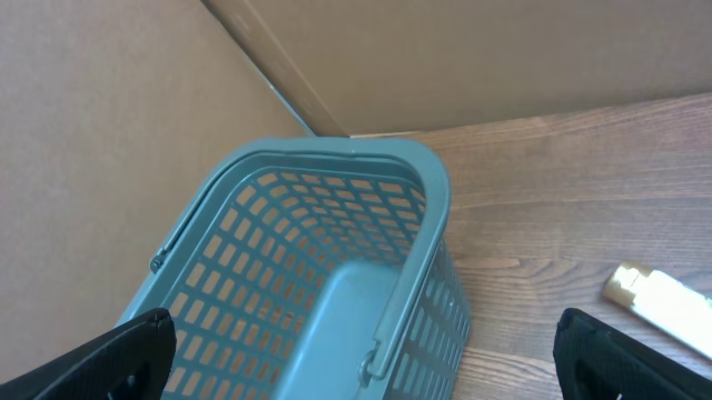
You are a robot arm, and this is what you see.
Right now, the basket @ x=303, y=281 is 17.6 inches from the gripper tips.
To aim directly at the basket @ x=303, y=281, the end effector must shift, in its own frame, down.
